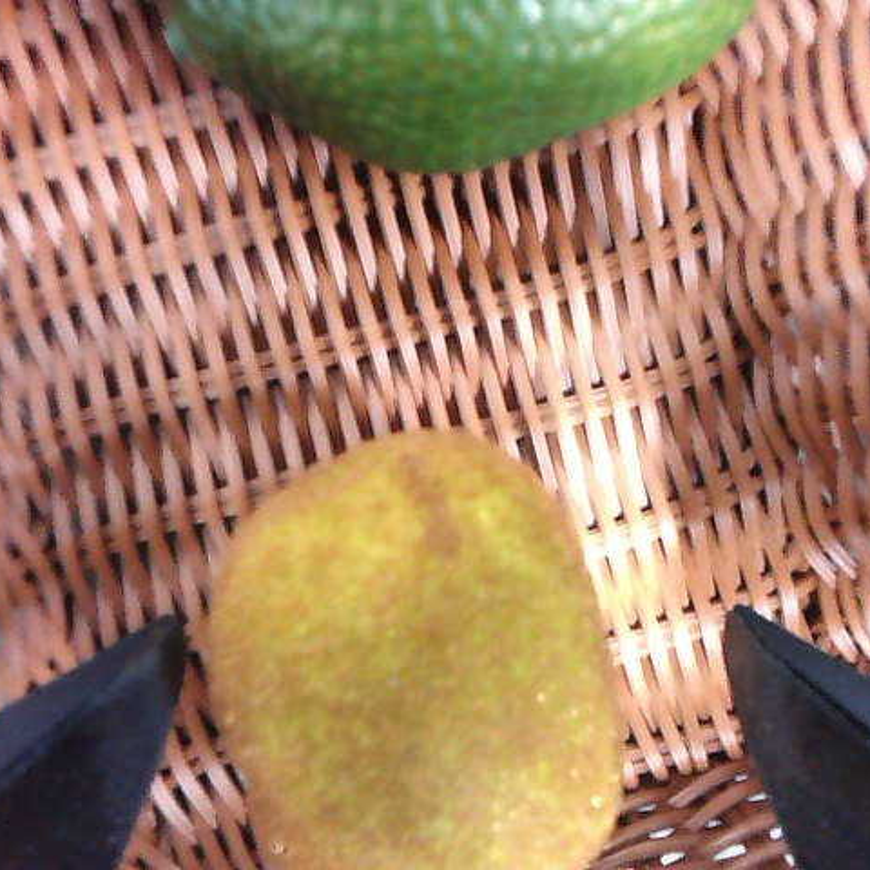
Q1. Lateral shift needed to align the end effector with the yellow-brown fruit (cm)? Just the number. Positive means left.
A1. +0.6

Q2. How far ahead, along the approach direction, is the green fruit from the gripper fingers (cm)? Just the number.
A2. 0.8

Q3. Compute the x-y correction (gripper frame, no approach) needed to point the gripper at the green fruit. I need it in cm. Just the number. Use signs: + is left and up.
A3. [+0.1, +7.8]

